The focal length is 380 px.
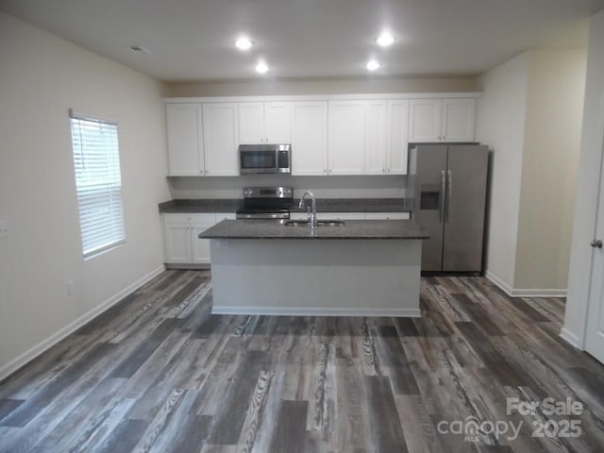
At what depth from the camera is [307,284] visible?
362cm

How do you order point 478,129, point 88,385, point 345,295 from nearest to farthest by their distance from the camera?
point 88,385, point 345,295, point 478,129

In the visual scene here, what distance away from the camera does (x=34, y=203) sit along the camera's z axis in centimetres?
291

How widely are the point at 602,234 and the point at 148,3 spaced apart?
3.57 meters

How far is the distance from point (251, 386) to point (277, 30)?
2.76 metres

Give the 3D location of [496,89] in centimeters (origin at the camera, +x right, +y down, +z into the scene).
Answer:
(231, -163, 450)

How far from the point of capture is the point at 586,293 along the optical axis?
290 cm

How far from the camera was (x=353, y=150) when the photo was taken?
5137mm

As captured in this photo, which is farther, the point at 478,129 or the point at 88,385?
the point at 478,129

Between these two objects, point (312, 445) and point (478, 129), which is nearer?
point (312, 445)

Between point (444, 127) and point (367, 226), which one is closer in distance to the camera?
point (367, 226)

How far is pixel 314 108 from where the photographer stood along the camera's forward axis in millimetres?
5078

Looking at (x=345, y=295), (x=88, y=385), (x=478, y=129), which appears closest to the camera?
(x=88, y=385)

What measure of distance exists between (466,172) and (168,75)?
3.90 m

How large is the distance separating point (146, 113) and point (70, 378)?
328 cm

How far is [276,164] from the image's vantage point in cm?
510

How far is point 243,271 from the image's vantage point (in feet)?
11.9

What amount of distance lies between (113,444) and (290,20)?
301cm

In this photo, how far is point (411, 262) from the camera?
138 inches

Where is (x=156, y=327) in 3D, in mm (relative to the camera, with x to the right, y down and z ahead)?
(-1322, 911, 3438)

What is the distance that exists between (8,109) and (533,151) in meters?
4.61

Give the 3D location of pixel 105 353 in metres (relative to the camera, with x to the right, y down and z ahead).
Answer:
(-1.54, 0.99, 2.96)

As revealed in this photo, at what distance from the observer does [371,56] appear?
3984 millimetres
